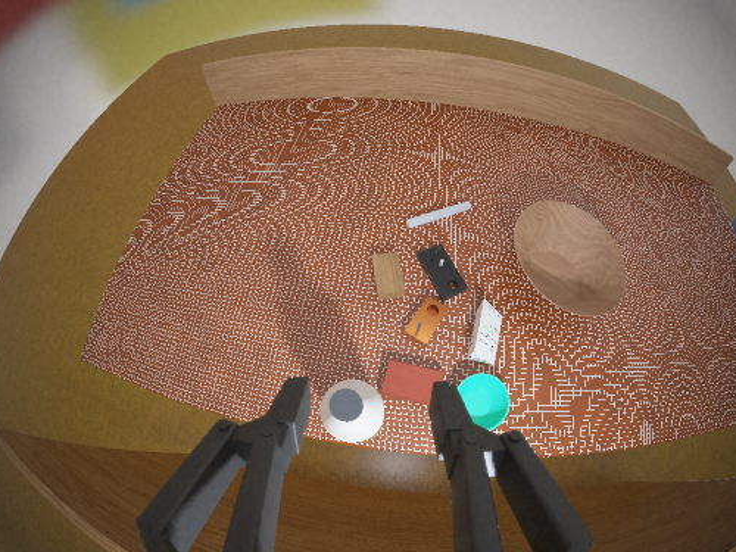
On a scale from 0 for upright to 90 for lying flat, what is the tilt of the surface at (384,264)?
90 degrees
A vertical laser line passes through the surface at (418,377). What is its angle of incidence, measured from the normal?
0 degrees
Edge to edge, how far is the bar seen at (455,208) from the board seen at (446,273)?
6.2 cm
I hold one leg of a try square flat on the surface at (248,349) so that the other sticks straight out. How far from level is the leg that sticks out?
90 degrees
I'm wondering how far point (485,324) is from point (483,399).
11.7 cm
